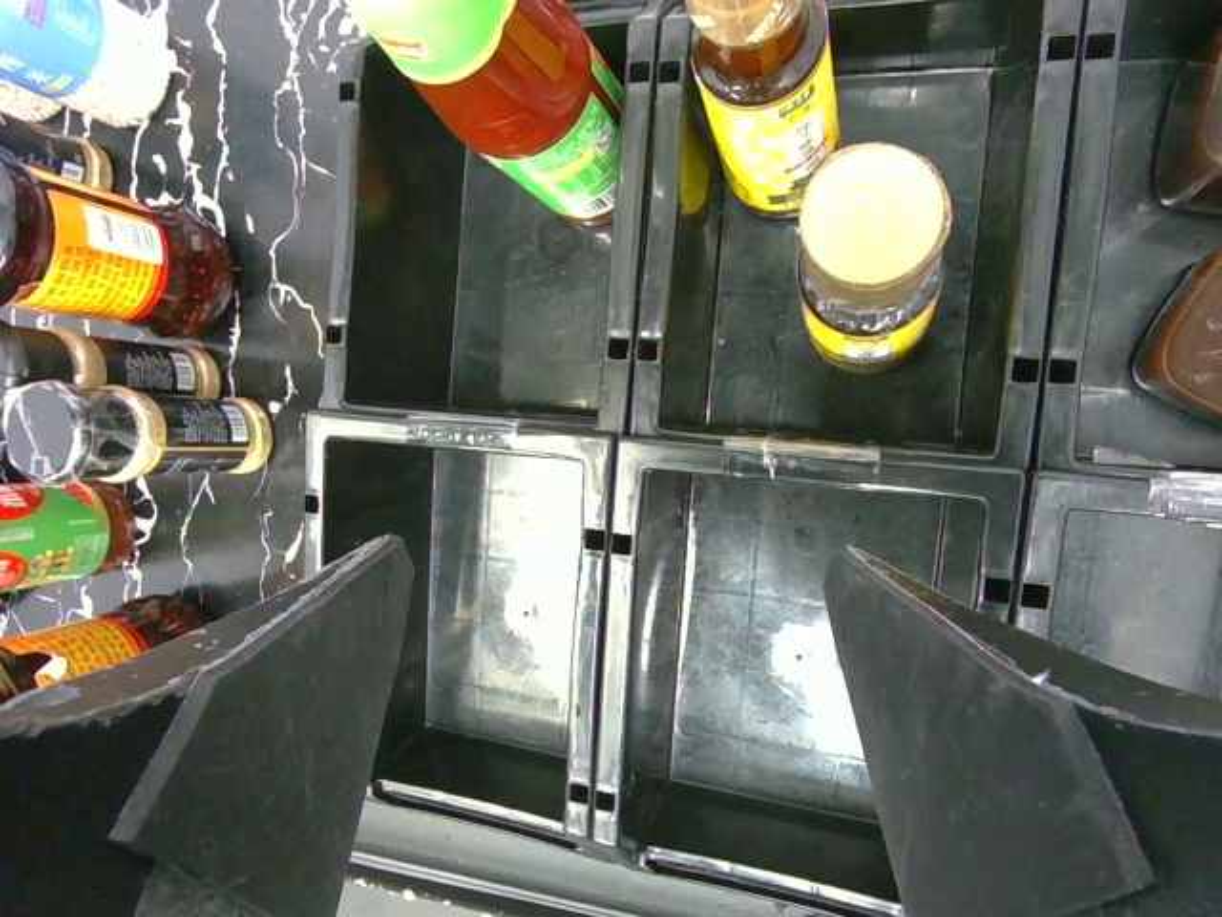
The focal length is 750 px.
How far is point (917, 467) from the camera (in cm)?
21.5
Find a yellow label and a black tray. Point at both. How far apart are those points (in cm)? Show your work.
Yellow label: at (774, 144), depth ≈ 22.7 cm
Black tray: at (732, 768), depth ≈ 31.6 cm
Difference in the image plane ≈ 22.6 cm
Depth difference = 31.6 - 22.7 = 8.9 cm
Total distance = sqrt(difference in the image plane^2 + depth difference^2) = sqrt(22.6^2 + 8.9^2) = 24.3 cm
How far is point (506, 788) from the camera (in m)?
0.32
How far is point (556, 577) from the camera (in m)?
0.34
